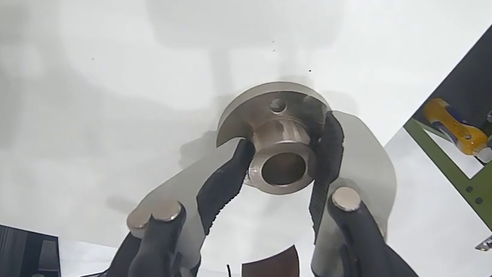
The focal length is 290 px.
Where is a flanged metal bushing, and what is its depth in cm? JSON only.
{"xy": [281, 168], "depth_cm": 11.9}
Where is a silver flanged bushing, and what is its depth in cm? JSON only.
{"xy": [276, 114], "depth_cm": 11.9}
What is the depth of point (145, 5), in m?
0.095
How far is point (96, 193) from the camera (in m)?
0.145
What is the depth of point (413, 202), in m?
1.247
